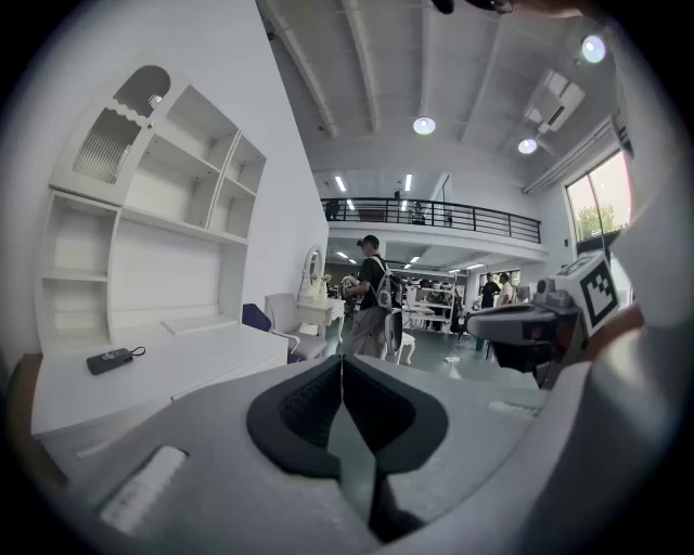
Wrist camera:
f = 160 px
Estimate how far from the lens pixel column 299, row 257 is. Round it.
approximately 2.0 metres
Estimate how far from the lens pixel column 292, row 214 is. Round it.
approximately 1.8 metres
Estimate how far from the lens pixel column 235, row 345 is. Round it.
approximately 0.6 metres
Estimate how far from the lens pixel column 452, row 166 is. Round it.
approximately 4.0 metres
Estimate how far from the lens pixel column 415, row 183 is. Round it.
approximately 5.0 metres
